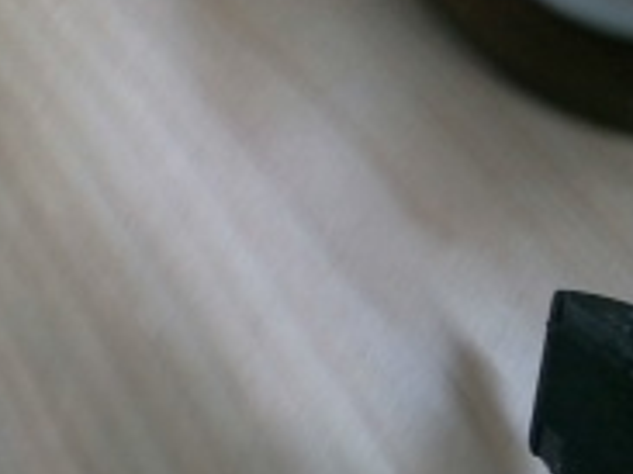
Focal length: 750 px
Q1. Determine whether the point at (112, 198) or the point at (593, 409) is closer to the camera.
A1. The point at (593, 409)

Q2. How far from the point at (593, 409) is the point at (112, 198)? [cm]
A2. 7.9cm

Q3. How far does the camera sit from the point at (247, 46)? [cm]
A3. 13.6cm

